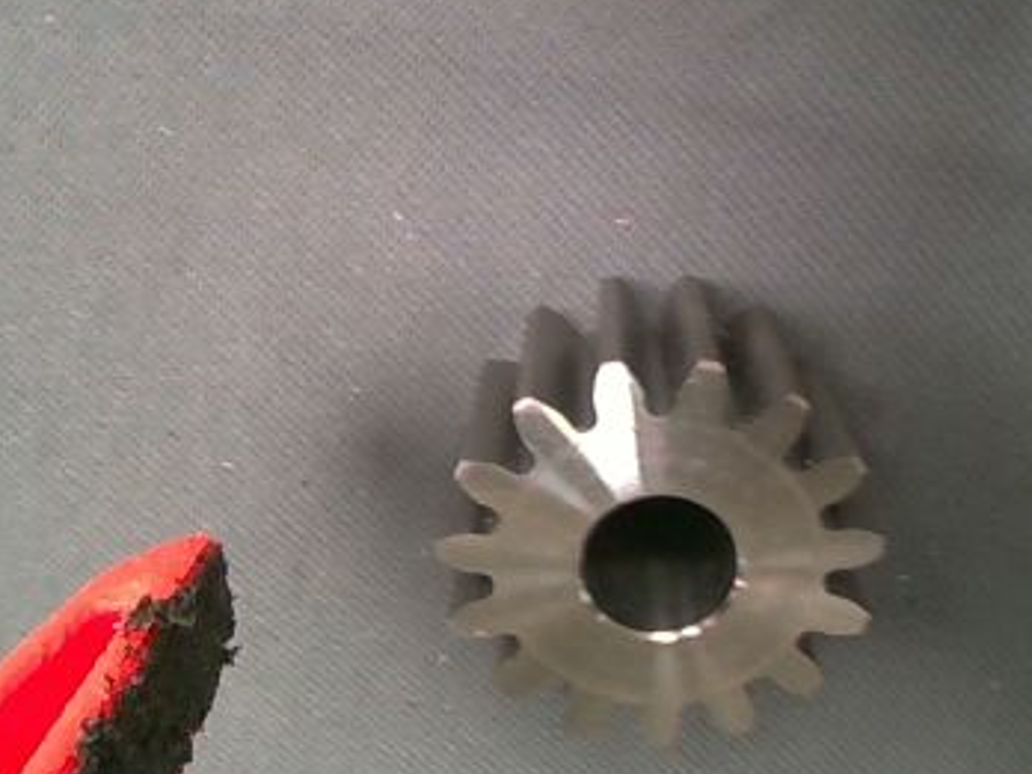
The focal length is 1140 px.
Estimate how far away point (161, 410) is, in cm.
13.0
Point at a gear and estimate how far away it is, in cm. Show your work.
Pixel: (656, 475)
Edge pixels: (459, 460), (864, 565)
Size in the image = sqrt((864 - 459)^2 + (565 - 460)^2) = 418 px
True size ≈ 4.1 cm
Depth = focal length * true size / size in the image = 1140 * 4.1 / 418 = 11.2 cm
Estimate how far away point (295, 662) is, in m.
0.138
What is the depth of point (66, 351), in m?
0.128
